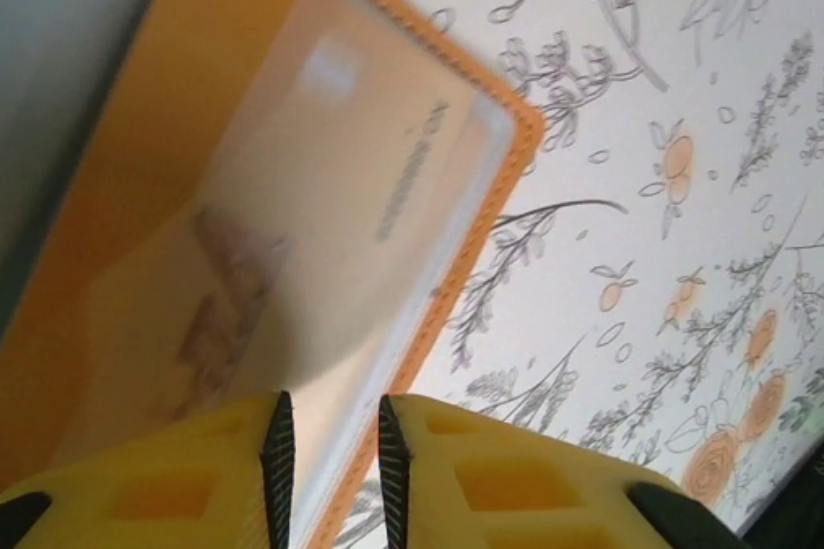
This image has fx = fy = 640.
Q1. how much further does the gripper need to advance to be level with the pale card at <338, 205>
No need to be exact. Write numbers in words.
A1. two centimetres

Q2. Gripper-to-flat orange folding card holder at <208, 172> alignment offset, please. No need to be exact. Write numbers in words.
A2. two centimetres left; four centimetres up

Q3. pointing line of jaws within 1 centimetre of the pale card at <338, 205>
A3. no

